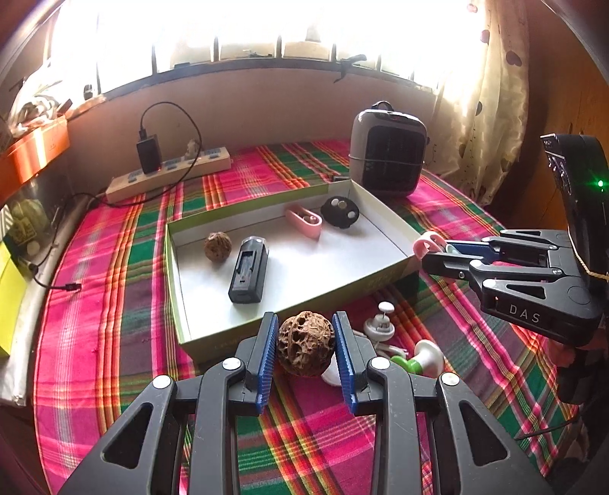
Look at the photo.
The range from the camera to point (143, 138) is 0.316m.
The distance from the camera to point (311, 411) is 0.138m.
Point (273, 158) is at a depth of 0.447m.
In the real scene, point (262, 443) and point (143, 138) are separated by 0.480m, point to point.
The camera sees point (262, 443) at a depth of 0.119m.
The camera depth at point (430, 258) is 0.165m.
